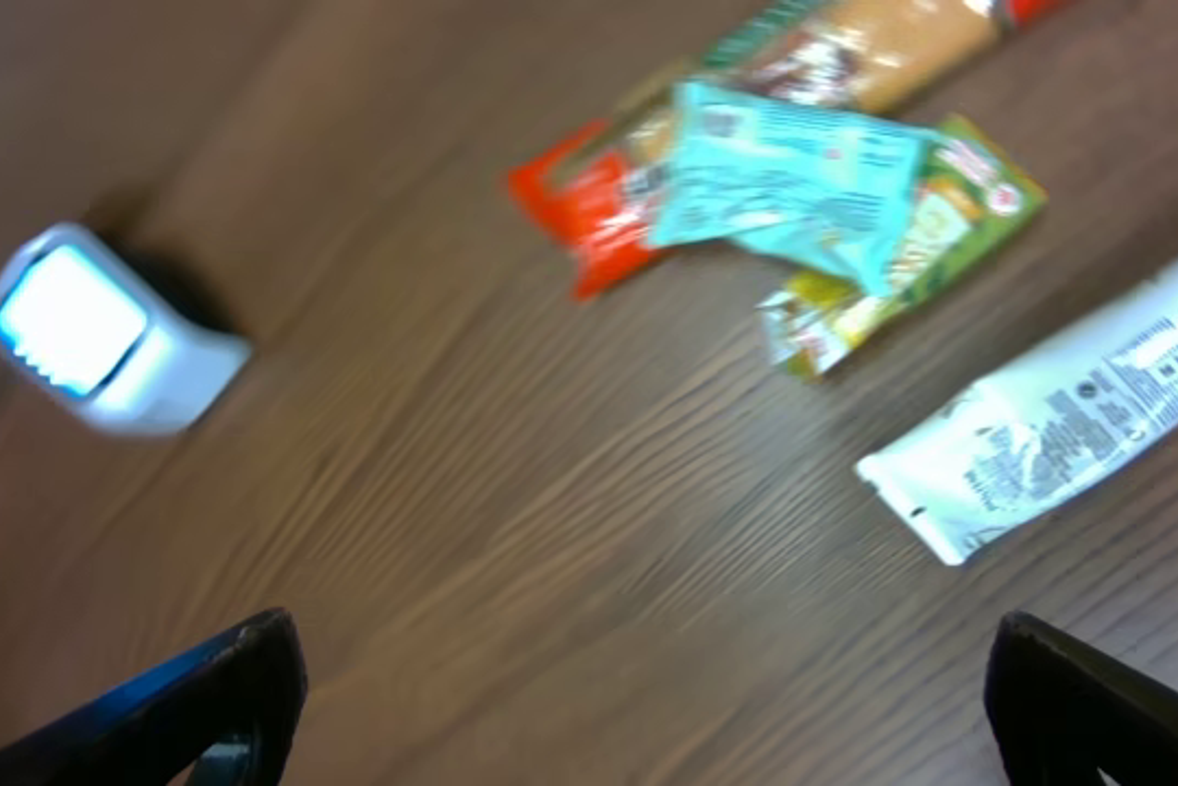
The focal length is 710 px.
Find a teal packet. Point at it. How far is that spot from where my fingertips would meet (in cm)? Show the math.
Where the fingertips would meet: at (640, 650), depth ≈ 9.5 cm
Teal packet: at (790, 175), depth ≈ 33.3 cm
Ahead = object depth - fingertip depth = 33.3 - 9.5 = 23.8 cm
Right of the fingertips ≈ 7.0 cm
Down from the fingertips ≈ -13.6 cm
Distance = √(ahead² + right² + down²) = √(23.8² + 7.0² + (-13.6)²) = 28.3 cm
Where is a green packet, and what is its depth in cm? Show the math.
Location: (980, 197)
Edges: (785, 370), (1004, 154)
Size in pixels = √((1004 - 785)² + (370 - 154)²) = 308 px
Actual size ≈ 13.7 cm
Distance = focal length · actual size / size in pixels = 710 · 13.7 / 308 = 31.6 cm
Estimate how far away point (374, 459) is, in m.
0.473
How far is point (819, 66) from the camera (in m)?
0.342
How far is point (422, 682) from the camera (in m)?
0.461
